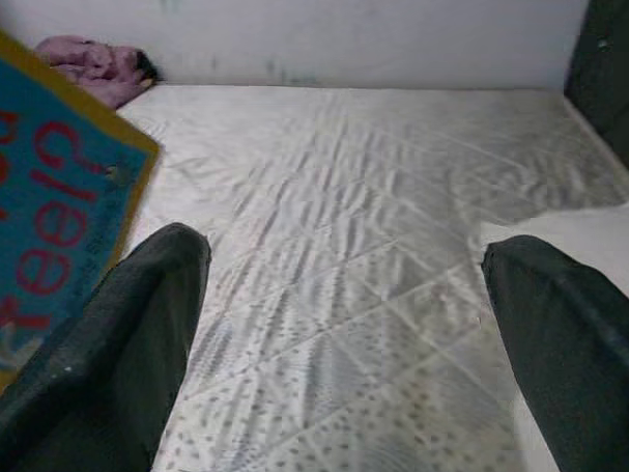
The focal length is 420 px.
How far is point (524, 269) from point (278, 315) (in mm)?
513

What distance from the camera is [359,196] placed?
80.3 cm

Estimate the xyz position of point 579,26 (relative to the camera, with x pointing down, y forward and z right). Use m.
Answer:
(-0.532, 1.070, 0.674)

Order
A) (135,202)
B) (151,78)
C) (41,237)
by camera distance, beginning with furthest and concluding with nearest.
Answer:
1. (151,78)
2. (135,202)
3. (41,237)

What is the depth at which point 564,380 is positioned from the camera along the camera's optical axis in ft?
0.240

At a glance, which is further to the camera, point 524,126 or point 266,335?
point 524,126

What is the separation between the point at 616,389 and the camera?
0.202 feet

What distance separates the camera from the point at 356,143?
38.54 inches

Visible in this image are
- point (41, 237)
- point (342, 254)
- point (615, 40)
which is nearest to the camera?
point (41, 237)

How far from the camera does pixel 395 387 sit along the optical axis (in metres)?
0.488

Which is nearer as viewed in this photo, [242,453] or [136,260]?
[136,260]

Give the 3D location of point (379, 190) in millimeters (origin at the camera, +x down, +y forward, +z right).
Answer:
(-88, 817, 125)

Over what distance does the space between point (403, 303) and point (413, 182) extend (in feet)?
1.068

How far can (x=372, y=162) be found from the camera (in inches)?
35.73

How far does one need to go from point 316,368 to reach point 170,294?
1.510 feet

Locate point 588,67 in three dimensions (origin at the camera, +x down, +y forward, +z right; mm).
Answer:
(-402, 1009, 655)

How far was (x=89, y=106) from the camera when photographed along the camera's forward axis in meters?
0.235

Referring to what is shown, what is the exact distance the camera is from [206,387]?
49.7 centimetres

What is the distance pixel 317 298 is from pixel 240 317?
11.0 cm

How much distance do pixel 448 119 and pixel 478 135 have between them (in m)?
0.106

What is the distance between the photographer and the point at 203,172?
90.8 cm

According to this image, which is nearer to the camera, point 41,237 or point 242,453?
point 41,237

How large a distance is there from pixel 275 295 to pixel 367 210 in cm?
25.6
